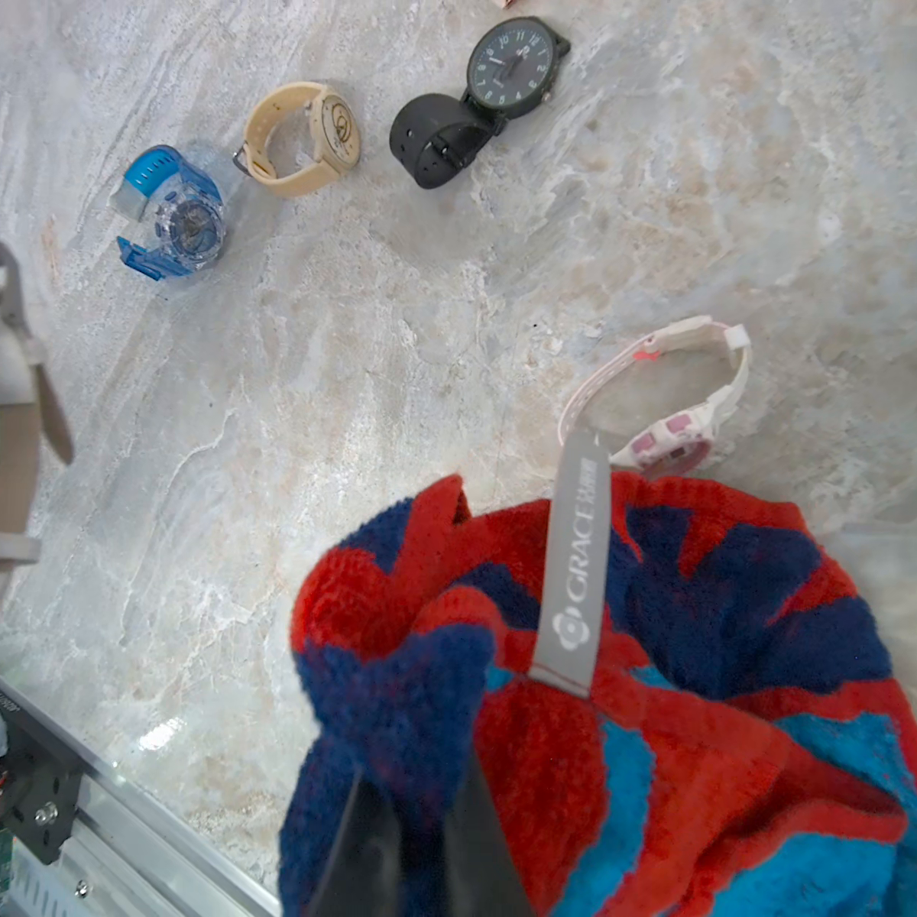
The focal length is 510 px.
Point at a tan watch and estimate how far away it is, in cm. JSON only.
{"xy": [333, 122], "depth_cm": 25.3}
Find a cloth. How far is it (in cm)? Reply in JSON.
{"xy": [690, 804], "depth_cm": 10.4}
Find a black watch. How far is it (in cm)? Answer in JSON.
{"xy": [445, 128], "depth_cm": 21.7}
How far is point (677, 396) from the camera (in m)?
0.20
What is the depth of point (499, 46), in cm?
22.9
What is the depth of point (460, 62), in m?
0.25
